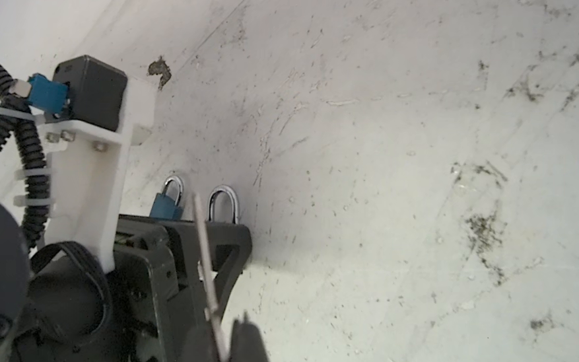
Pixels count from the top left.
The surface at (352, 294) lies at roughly 10 inches from the camera.
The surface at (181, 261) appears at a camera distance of 8 inches.
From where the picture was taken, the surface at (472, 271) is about 9 inches away.
